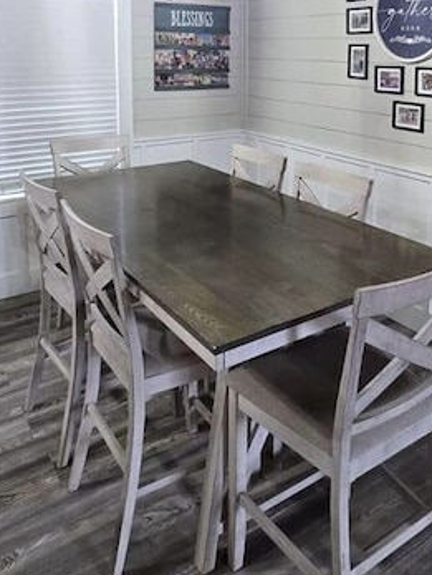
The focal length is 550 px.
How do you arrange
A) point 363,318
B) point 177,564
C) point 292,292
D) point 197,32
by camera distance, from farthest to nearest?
1. point 197,32
2. point 177,564
3. point 292,292
4. point 363,318

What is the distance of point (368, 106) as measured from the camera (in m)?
3.10

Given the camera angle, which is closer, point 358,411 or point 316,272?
point 358,411

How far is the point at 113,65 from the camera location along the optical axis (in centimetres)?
359

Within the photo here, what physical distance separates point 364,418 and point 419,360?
0.64 ft

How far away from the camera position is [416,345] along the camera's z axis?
1.44m

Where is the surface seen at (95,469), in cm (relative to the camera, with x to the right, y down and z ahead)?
(-44, 63, 242)

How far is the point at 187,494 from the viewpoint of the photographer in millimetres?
2286

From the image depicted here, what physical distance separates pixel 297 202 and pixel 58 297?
107 cm

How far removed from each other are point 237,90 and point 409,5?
178 centimetres

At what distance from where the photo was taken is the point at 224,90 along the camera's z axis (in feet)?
13.4

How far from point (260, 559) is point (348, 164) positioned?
7.12 feet

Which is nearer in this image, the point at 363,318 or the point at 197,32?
the point at 363,318

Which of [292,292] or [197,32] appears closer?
[292,292]

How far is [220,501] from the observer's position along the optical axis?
1.91 meters

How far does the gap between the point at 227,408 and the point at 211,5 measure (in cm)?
315

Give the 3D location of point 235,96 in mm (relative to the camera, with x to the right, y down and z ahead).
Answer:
(161, -1531, 4171)

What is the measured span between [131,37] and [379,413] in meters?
3.06

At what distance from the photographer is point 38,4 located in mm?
3199

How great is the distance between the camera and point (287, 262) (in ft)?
6.06

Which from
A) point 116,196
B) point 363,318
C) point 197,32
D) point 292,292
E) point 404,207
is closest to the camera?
point 363,318

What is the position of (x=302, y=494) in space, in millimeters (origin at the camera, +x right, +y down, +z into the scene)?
(326, 690, 2280)

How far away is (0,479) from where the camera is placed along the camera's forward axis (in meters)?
2.40
